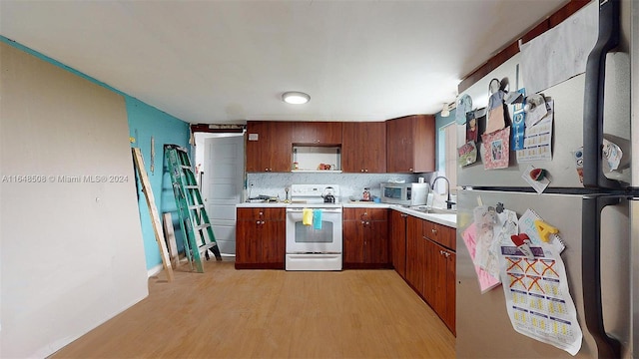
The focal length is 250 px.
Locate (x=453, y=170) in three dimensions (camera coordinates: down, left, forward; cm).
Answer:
(-12, -165, 303)

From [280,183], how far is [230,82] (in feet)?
6.54

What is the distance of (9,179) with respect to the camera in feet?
5.17

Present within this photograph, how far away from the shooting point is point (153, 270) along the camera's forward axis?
3.11m

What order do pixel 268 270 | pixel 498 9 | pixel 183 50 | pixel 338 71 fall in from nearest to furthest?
pixel 498 9, pixel 183 50, pixel 338 71, pixel 268 270

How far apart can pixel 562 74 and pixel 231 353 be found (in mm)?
2258

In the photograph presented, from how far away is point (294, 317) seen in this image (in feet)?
7.07

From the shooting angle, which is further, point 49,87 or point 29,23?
point 49,87

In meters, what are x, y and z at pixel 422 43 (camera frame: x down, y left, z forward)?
(-0.93, -0.70, 1.67)

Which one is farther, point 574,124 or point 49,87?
point 49,87

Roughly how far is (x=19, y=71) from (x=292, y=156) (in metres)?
2.68

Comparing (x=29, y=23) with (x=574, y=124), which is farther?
(x=29, y=23)

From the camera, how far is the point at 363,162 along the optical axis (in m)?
3.78

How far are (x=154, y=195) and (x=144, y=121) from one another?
0.95 metres

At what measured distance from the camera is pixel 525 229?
33.5 inches

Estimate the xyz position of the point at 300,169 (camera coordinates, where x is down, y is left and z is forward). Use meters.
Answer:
(-0.17, 0.31, 3.98)

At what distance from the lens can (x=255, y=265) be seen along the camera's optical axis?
338 cm

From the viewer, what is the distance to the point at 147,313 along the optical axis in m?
2.21

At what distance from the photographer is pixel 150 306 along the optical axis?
2334 millimetres

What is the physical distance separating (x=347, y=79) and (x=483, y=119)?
140 cm

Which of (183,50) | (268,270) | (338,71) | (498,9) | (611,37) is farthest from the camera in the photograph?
(268,270)

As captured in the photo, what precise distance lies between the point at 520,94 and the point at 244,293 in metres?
2.78

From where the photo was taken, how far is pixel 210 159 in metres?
4.11
